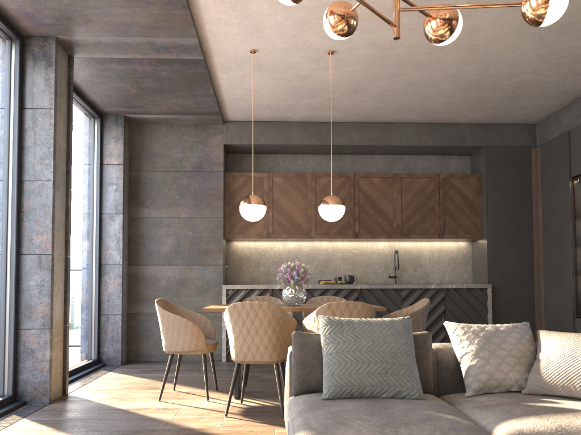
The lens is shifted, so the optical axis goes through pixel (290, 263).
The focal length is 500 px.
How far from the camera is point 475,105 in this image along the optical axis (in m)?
5.87

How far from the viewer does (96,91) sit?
5309 millimetres

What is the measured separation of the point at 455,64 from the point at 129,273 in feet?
14.4

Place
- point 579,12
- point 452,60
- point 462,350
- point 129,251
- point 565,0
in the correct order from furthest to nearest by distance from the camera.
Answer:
point 129,251 → point 452,60 → point 579,12 → point 462,350 → point 565,0

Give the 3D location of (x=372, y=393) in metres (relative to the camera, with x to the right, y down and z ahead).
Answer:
(0.41, 0.65, 2.51)

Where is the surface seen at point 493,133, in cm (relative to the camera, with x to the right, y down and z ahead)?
(265, -169, 654)

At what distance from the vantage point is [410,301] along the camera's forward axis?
20.7 feet

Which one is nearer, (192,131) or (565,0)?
(565,0)

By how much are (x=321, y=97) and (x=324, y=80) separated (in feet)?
1.59

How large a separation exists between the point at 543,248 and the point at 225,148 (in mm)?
4292

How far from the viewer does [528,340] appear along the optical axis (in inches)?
111

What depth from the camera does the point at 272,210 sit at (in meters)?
6.53

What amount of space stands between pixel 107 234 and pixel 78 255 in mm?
655

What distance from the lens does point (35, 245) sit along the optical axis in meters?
4.05

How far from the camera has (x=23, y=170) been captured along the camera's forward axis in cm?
407

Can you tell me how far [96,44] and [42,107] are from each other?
0.73m

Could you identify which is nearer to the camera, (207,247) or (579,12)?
(579,12)

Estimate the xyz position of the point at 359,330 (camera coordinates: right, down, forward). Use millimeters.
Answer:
(369, 360, 2680)

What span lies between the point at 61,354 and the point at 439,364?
3.17m

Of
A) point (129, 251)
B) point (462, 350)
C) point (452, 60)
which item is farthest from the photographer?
point (129, 251)

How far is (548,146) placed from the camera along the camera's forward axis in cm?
625

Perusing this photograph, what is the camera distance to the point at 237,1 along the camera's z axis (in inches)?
146

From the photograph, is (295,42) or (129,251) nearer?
(295,42)
